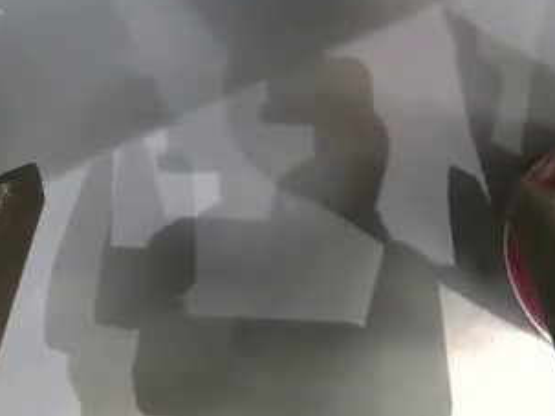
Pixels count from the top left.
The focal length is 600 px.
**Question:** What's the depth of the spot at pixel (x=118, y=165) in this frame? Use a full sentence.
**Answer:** The distance between the lens and the spot at pixel (x=118, y=165) is 17.7 centimeters.

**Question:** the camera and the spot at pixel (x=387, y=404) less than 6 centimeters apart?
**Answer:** no

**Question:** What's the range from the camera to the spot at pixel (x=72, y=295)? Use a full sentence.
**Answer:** Looking through the camera, the spot at pixel (x=72, y=295) is about 16.7 centimeters away.

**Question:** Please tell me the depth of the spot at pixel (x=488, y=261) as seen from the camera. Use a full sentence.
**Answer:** From where the picture was taken, the spot at pixel (x=488, y=261) is about 16.5 centimeters away.

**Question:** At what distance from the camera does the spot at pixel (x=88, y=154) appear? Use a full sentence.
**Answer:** From the lens, the spot at pixel (x=88, y=154) is about 17.8 centimeters away.

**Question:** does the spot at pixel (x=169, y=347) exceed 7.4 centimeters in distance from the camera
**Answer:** yes

